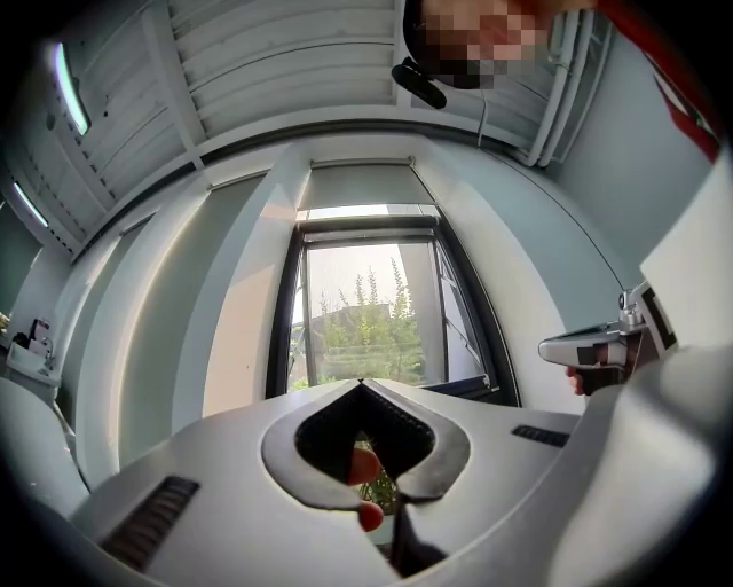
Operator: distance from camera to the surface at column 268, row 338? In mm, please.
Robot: 481mm, roughly.
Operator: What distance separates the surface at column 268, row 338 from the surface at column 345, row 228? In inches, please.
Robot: Somewhere around 23.1in.
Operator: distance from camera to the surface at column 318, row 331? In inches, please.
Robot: I'd estimate 32.3in.
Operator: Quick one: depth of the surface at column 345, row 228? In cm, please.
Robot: It's roughly 79.9cm from the lens.
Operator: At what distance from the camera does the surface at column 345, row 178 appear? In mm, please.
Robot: Approximately 969mm.
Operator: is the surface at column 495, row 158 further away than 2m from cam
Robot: no
